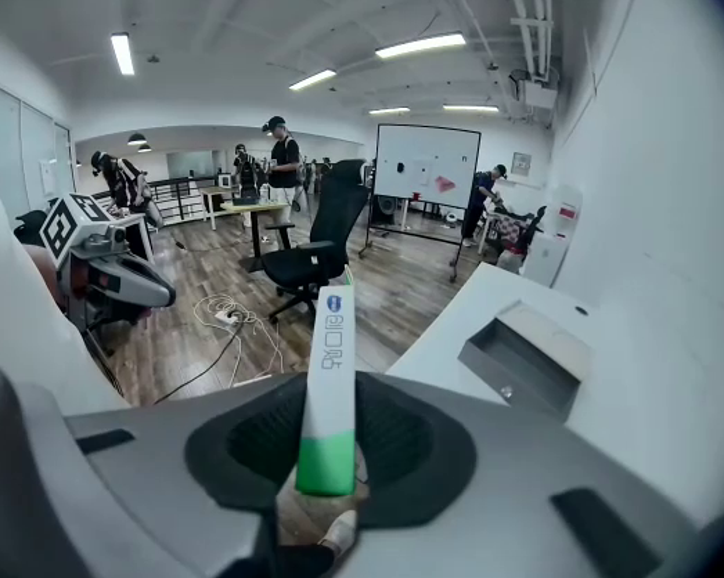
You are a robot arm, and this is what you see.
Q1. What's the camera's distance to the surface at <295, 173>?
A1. roughly 200.2 centimetres

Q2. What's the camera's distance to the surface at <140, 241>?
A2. roughly 149.0 centimetres

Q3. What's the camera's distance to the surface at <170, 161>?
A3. roughly 299.8 centimetres

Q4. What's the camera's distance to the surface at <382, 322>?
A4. roughly 167.6 centimetres

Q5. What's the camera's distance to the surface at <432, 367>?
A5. roughly 40.1 centimetres

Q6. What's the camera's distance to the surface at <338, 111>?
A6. roughly 455.8 centimetres

